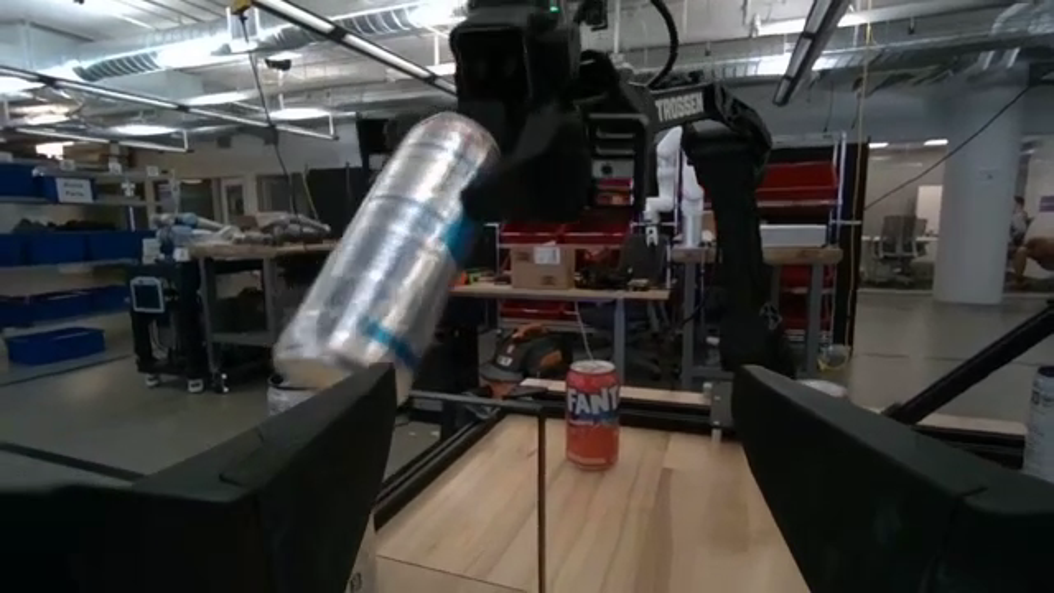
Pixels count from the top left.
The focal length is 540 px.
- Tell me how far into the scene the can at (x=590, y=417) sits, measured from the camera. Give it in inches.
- 24.8 in.
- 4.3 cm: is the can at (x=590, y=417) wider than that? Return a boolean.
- True
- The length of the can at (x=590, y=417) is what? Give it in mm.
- close to 129 mm
